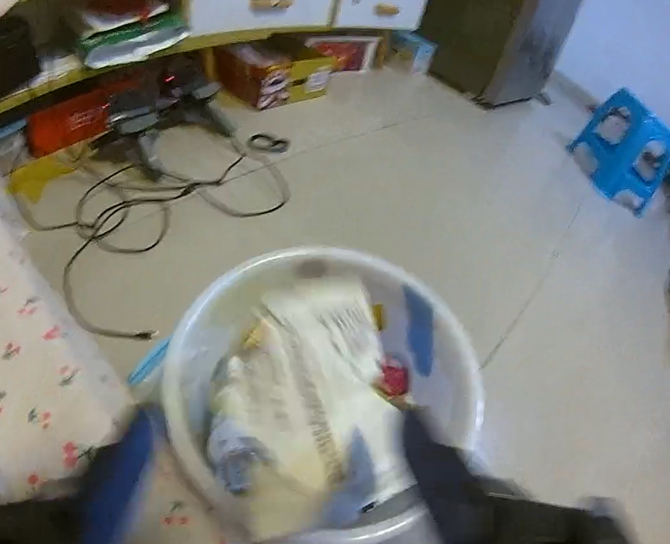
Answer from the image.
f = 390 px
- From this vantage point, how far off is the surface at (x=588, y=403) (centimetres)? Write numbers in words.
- Sixty-five centimetres
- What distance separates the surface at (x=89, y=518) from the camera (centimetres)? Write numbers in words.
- Six centimetres
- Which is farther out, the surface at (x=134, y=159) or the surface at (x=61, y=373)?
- The surface at (x=134, y=159)
